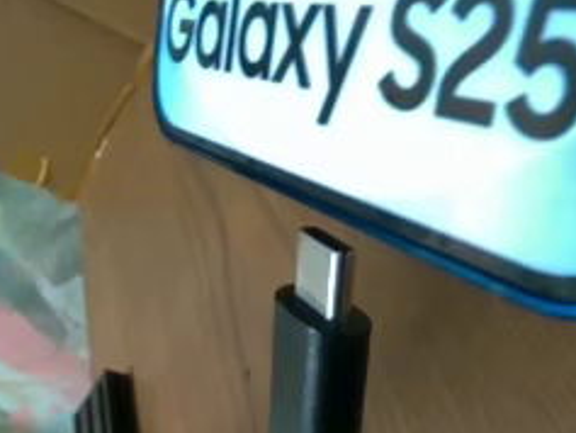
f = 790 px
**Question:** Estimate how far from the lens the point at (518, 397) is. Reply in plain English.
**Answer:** The point at (518, 397) has a depth from the camera of 314 mm.

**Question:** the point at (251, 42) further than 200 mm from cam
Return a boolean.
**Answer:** false

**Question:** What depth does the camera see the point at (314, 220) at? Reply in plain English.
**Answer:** From where the picture was taken, the point at (314, 220) is about 488 mm away.

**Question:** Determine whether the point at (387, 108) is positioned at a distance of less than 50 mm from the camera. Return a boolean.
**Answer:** false

